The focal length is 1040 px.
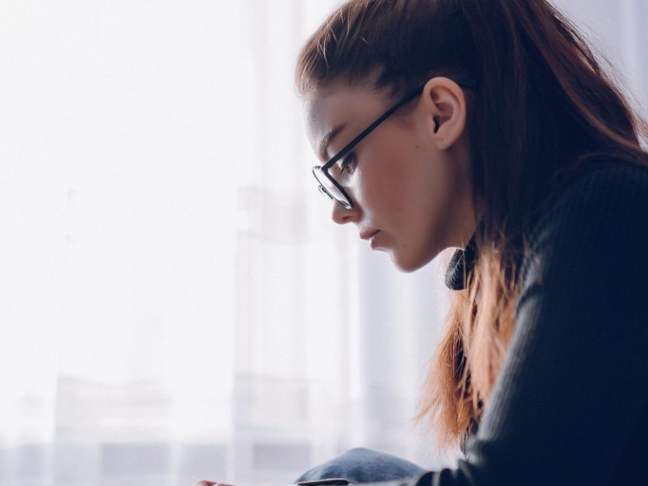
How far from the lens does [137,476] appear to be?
6.29 feet

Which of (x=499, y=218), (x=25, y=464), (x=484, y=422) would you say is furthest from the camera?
(x=25, y=464)

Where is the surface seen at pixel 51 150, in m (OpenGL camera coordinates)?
(-0.53, 0.18, -1.98)

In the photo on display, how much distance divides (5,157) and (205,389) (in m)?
0.59

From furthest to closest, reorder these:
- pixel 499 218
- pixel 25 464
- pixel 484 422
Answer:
pixel 25 464 > pixel 499 218 > pixel 484 422

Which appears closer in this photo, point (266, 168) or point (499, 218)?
point (499, 218)

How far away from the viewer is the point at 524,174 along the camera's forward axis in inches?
31.2

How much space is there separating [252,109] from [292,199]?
0.20 metres

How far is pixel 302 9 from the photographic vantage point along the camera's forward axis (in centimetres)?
207

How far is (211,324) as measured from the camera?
1975mm

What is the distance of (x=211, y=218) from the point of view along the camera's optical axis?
6.58ft

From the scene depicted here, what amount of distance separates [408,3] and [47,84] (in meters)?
1.28

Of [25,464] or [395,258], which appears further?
[25,464]

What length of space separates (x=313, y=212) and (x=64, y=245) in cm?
48

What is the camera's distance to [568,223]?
0.70 metres

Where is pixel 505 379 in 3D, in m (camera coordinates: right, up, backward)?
(0.11, -0.09, -0.67)

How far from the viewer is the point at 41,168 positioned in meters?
1.97

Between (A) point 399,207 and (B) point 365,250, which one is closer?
(A) point 399,207

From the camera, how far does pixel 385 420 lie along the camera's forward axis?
1992 millimetres

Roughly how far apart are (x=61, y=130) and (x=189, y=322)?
1.48 ft

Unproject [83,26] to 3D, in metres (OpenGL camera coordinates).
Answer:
(-0.48, 0.43, -2.02)

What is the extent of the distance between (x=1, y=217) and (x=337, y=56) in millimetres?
1229

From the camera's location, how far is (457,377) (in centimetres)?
106
